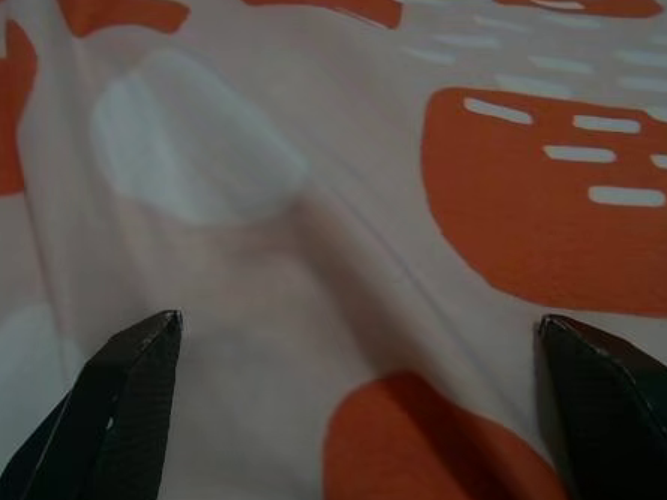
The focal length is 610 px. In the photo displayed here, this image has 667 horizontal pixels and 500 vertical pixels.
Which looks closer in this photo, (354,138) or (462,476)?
(462,476)

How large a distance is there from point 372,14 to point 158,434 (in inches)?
6.07

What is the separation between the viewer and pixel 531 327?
0.115 meters

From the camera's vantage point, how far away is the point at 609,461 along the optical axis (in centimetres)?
8.5

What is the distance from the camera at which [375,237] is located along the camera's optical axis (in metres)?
0.113

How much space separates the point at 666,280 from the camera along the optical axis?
0.408 ft

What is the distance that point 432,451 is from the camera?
0.094 meters

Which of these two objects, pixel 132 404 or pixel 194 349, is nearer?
pixel 132 404

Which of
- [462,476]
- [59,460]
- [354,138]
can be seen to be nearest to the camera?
[59,460]

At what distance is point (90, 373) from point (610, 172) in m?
0.122

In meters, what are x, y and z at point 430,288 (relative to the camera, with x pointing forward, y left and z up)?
(0.115, -0.018, -0.007)

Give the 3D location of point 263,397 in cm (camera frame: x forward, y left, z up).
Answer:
(10.3, 1.2, -2.5)

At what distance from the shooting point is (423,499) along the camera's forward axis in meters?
0.097

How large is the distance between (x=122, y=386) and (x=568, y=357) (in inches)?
2.66

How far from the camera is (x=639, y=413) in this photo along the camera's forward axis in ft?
0.260

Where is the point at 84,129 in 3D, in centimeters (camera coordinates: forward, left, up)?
(13.1, 5.4, 2.6)

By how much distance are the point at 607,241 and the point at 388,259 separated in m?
0.050

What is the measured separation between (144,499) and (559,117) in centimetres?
13.5

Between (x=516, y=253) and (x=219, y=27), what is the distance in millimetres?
103

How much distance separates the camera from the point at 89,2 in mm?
170

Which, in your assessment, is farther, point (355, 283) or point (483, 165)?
point (483, 165)

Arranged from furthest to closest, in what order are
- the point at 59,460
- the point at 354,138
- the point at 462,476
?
the point at 354,138
the point at 462,476
the point at 59,460

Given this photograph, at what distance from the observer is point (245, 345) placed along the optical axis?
10.8 centimetres
